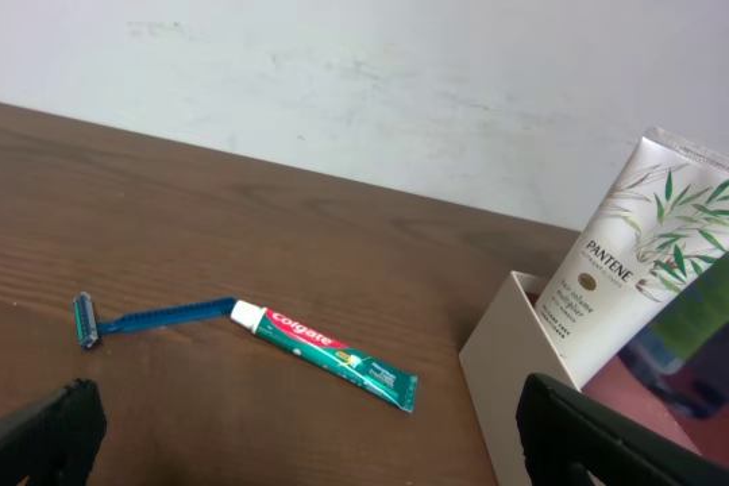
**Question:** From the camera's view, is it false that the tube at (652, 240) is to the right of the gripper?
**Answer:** no

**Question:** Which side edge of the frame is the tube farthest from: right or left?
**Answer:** left

